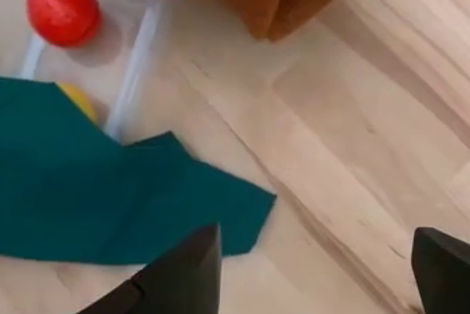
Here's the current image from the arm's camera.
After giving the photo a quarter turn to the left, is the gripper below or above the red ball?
above
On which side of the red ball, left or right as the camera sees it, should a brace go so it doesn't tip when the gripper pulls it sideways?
right
